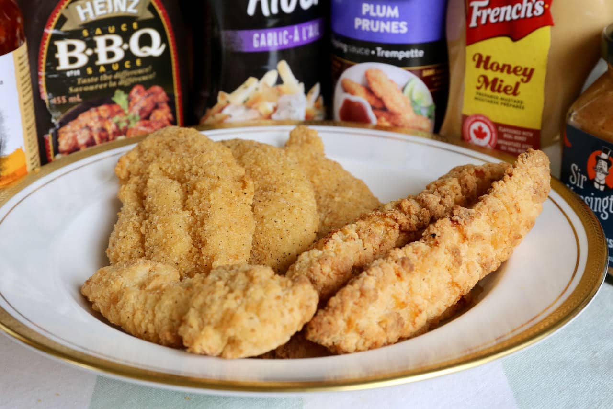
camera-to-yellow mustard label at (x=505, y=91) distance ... 49 cm
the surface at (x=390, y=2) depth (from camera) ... 49 cm
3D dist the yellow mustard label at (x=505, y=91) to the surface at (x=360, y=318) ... 19 cm
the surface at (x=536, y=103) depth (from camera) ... 48 cm
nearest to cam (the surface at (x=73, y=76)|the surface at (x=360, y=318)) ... The surface at (x=360, y=318)
